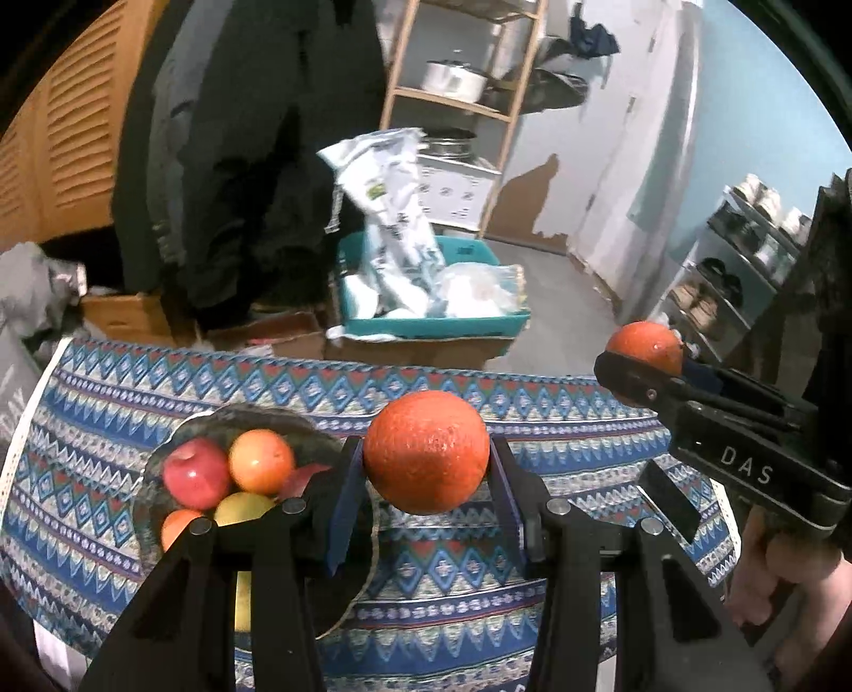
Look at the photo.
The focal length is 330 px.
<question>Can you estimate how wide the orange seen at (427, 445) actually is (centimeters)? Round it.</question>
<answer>4</answer>
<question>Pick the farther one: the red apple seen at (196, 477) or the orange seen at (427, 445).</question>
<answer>red apple</answer>
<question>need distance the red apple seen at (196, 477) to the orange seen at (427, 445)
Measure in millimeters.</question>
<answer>251</answer>
